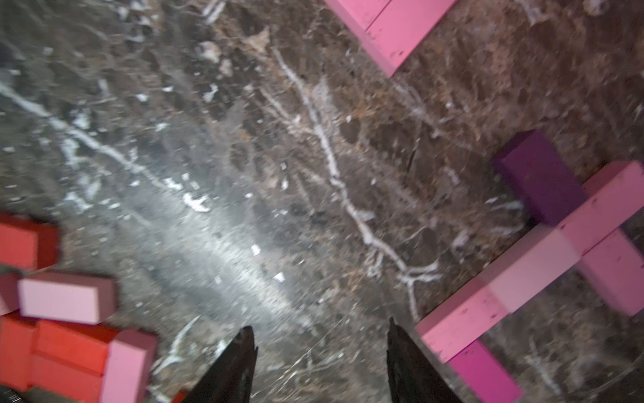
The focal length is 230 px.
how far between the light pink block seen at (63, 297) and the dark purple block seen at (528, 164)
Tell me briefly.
Just about 13.9 inches.

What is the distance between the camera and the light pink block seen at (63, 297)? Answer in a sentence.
Its depth is about 6.9 inches.

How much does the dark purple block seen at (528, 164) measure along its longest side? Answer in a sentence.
It comes to about 2.5 inches.

